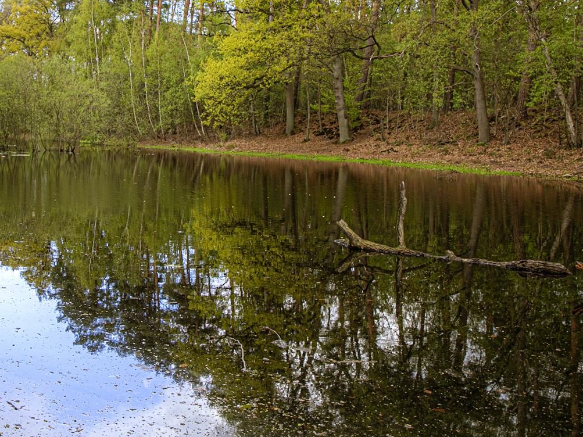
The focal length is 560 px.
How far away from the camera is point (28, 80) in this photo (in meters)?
34.7

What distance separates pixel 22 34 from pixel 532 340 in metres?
57.0

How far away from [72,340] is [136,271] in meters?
2.85

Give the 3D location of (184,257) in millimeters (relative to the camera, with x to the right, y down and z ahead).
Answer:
(-1880, 677, 9621)

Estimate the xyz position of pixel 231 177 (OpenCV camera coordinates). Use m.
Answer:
(-2.43, -1.65, 22.28)

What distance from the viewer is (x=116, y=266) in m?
8.82

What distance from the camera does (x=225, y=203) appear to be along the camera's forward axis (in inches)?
609

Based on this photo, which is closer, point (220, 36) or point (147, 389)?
point (147, 389)

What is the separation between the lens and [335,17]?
28992mm

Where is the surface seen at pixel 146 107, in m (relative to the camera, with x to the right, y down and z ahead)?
(-11.86, -9.07, 44.47)

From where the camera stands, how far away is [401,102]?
106 feet

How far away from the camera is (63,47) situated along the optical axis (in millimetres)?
48831

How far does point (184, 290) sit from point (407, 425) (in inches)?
161

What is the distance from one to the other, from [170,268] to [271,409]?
4701 mm

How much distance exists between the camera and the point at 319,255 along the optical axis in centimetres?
998

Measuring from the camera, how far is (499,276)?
9199mm

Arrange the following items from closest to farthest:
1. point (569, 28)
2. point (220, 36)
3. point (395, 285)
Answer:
point (395, 285), point (569, 28), point (220, 36)

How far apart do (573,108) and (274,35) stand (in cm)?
1477

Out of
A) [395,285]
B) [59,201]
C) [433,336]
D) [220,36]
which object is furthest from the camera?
[220,36]

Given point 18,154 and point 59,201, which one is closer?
point 59,201

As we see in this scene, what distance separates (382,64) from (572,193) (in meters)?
15.4

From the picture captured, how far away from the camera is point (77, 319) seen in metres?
6.37

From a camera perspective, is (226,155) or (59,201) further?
(226,155)
